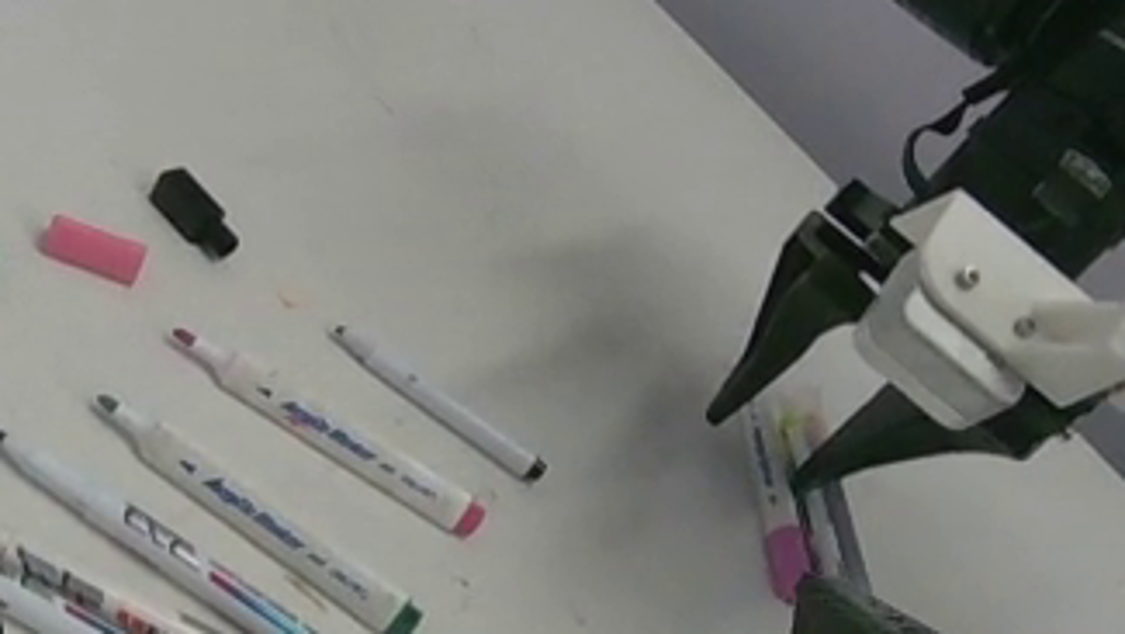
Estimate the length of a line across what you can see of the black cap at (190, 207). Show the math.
Physical size ≈ 3.6 cm
Opposite edges: (159, 176), (235, 252)
Size in the image = sqrt((235 - 159)^2 + (252 - 176)^2) = 107 px
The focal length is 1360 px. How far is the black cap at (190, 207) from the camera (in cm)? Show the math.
Depth = focal length * physical size / size in the image = 1360 * 3.6 / 107 = 45.8 cm
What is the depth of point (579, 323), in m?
0.541
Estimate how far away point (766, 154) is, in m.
0.734
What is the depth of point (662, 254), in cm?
60.8
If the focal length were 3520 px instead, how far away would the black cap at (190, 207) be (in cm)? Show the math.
Depth = focal length * physical size / size in the image = 3520 * 3.6 / 107 = 118.4 cm
